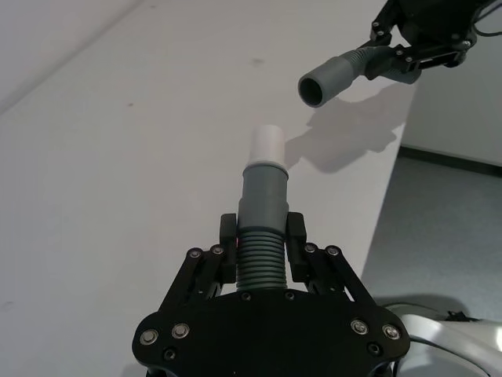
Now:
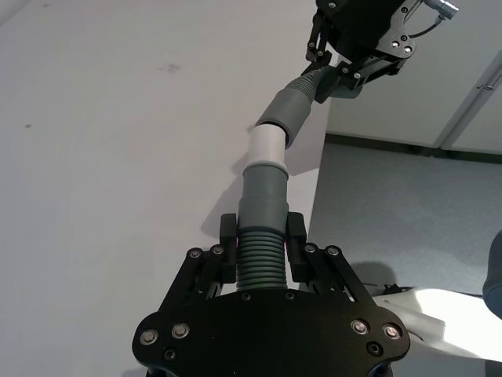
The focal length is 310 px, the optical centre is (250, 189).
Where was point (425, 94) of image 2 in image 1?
out of view
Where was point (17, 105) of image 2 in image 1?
[124, 89]
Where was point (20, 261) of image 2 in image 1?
[116, 215]
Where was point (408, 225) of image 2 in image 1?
[484, 252]
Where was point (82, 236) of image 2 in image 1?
[167, 201]
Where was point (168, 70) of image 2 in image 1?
[253, 65]
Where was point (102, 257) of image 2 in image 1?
[182, 221]
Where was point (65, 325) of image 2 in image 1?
[147, 272]
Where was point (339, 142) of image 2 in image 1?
[411, 156]
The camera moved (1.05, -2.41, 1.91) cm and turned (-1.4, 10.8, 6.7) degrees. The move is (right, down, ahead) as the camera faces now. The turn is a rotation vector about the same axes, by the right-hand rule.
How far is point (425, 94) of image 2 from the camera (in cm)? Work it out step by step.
Same point in image 1: out of view, so can't triangulate
Depth by eye ~ 102.0 cm
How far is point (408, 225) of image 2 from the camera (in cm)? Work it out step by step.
Same point in image 1: (484, 252)
Lens distortion: small
Corrected for the turn = (484, 252) rotated by (1.4, -10.8, -6.7) degrees = (407, 216)
Parallax in y = 216 - 225 = -9 px, too small to triangulate
Depth by eye ~ 108.6 cm
